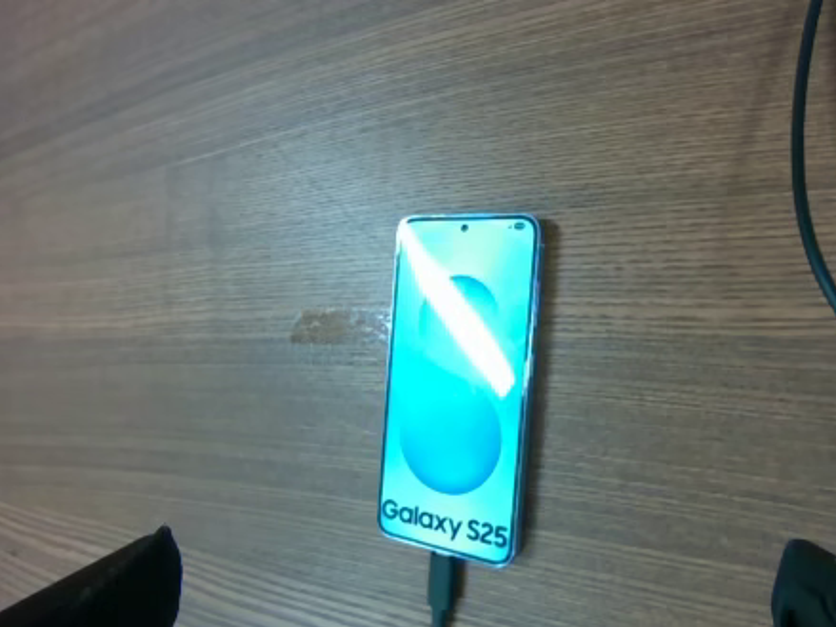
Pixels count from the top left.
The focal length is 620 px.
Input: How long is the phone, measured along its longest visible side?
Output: Approx. 14.7 centimetres.
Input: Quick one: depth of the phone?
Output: Approx. 26.9 centimetres.
